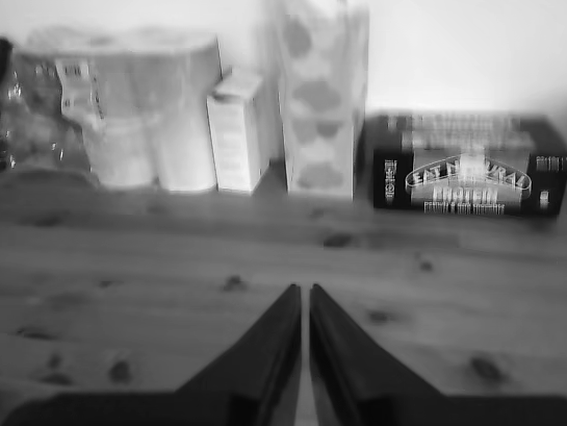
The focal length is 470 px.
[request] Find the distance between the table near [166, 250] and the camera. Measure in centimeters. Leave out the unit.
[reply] 59.7
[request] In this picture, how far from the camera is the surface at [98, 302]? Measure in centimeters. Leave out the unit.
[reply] 52.3
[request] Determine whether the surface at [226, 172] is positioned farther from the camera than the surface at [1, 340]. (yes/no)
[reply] Yes
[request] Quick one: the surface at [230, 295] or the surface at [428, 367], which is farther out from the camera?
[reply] surface at [230, 295]
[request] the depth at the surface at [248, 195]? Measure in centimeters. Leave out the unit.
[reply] 70.5
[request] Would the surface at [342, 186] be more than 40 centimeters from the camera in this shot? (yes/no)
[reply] Yes
